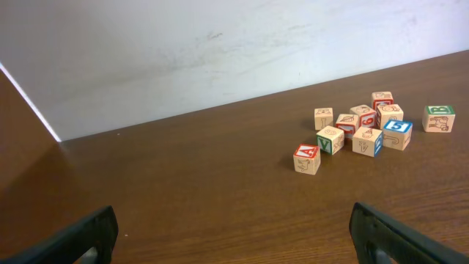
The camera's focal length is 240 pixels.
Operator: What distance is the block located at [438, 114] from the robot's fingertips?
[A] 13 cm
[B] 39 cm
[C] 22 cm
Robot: [B]
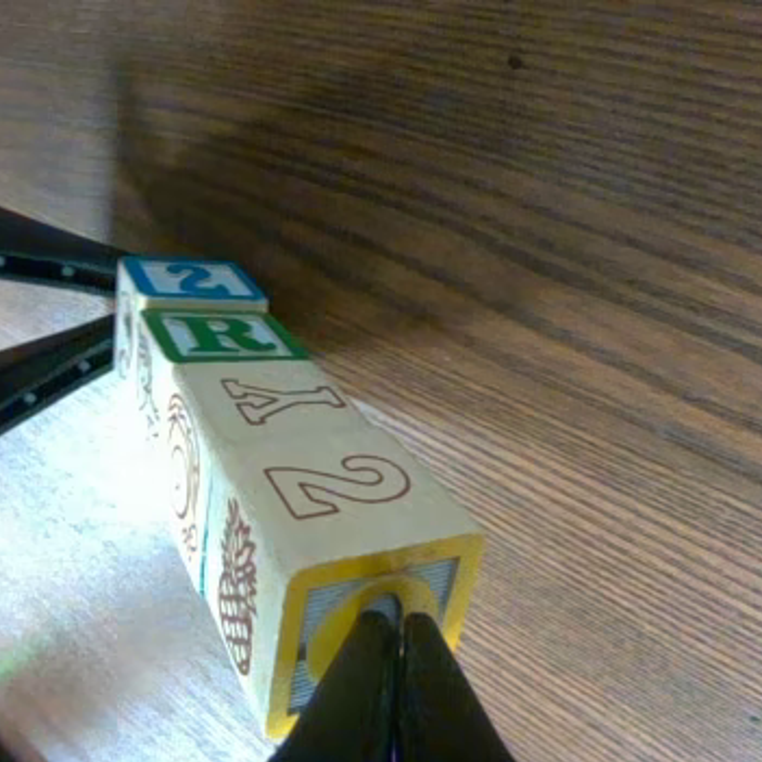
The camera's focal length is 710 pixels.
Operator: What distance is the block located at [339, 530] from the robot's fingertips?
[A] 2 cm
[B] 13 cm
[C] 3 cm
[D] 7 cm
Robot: [A]
